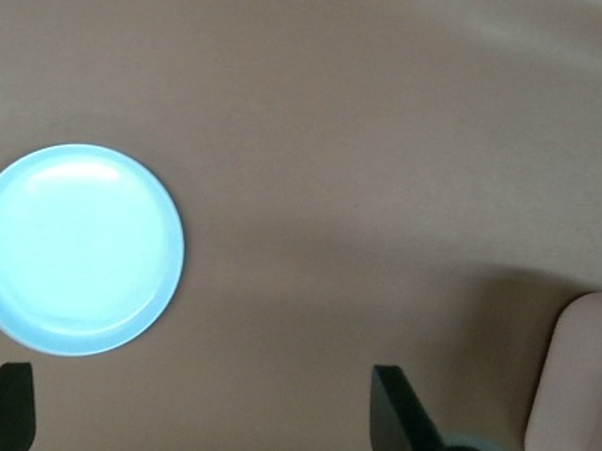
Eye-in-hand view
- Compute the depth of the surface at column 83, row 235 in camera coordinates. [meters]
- It's about 0.495 m away.
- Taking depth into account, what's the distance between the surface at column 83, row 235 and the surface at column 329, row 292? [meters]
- I'd say 0.234 m.
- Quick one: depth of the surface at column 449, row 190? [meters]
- Looks like 0.571 m.
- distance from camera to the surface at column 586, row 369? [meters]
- Around 0.526 m.
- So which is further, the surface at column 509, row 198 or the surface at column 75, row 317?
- The surface at column 509, row 198, I'd say.
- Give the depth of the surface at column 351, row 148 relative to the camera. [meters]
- It's about 0.548 m away.
